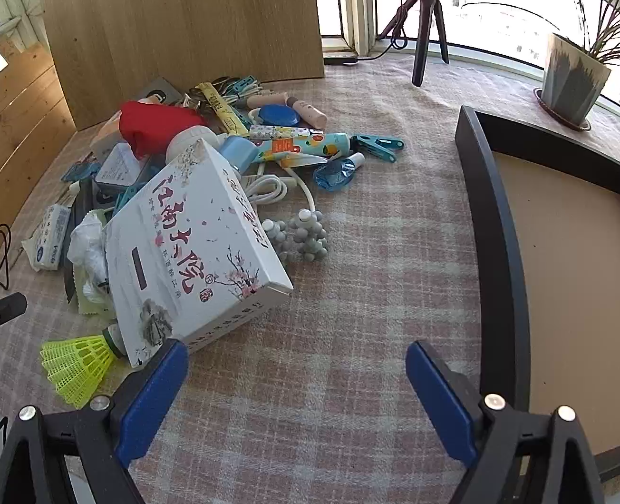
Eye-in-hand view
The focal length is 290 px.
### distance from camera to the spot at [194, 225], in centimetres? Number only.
16.7

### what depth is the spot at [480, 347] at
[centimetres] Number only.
17.7

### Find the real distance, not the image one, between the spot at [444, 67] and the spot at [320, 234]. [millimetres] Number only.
465

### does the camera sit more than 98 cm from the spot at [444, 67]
Nope

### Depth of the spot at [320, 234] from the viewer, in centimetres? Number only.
20.8

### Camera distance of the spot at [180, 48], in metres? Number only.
0.366

